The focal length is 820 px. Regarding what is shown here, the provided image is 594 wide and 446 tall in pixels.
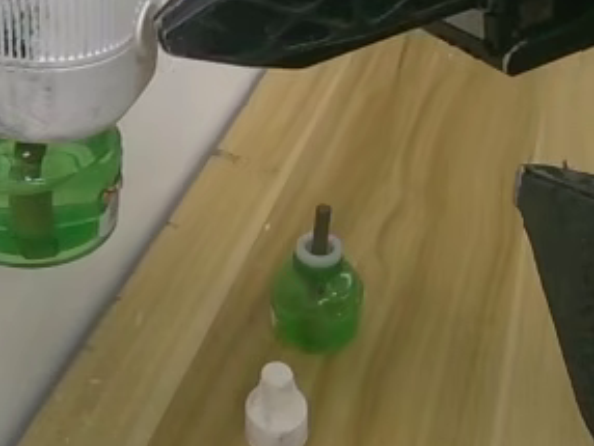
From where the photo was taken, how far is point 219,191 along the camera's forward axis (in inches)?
19.63

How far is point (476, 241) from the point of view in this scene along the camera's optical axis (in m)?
0.47

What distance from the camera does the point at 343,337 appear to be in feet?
1.34

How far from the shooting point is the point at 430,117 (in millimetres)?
560

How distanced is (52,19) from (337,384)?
0.28 metres

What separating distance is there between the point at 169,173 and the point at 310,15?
1.046 ft

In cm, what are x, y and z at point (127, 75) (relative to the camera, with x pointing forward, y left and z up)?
(16.2, 3.4, 3.0)

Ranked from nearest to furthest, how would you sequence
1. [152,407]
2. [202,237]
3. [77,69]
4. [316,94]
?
1. [77,69]
2. [152,407]
3. [202,237]
4. [316,94]

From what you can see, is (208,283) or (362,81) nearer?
(208,283)

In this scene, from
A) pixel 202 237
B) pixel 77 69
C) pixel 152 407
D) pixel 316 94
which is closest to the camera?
pixel 77 69

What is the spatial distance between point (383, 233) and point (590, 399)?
37.9 cm

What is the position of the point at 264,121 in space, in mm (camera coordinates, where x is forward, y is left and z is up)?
(555, 22, 69)

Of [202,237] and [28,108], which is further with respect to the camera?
[202,237]

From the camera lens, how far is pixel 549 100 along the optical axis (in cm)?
57.4

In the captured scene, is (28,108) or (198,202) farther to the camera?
(198,202)

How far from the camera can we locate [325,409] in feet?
1.26

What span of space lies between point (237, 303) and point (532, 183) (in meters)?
0.34

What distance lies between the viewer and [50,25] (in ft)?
0.48

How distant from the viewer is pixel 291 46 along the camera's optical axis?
0.546 feet

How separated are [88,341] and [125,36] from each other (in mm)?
278

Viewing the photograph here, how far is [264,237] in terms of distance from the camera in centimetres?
46.9

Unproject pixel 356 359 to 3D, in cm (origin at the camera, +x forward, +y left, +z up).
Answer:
(40.7, -2.6, -6.4)

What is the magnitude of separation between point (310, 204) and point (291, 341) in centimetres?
10.8
